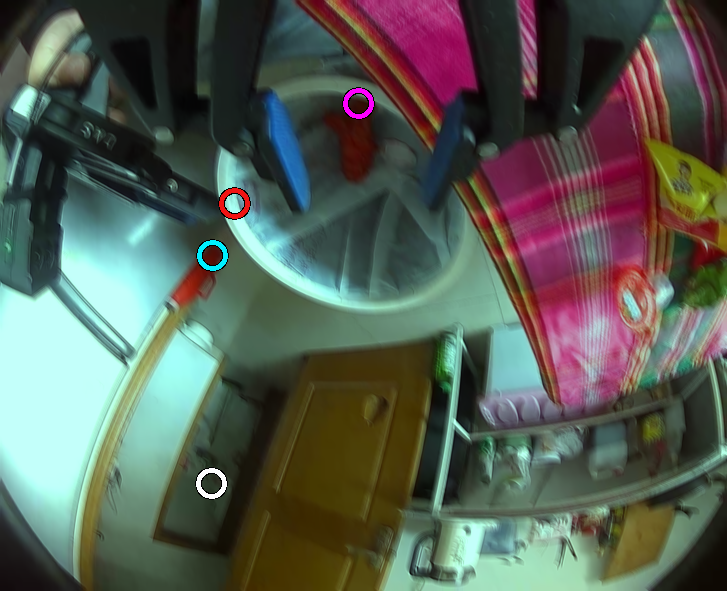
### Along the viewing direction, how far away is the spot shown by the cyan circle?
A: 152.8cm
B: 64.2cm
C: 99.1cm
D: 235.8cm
C

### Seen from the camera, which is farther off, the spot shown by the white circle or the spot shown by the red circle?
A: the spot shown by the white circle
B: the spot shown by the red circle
A

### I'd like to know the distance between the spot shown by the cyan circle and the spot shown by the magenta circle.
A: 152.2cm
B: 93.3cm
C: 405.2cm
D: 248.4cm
B

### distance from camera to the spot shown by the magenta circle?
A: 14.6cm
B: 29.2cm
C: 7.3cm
B

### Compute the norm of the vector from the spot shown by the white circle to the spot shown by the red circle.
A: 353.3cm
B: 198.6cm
A

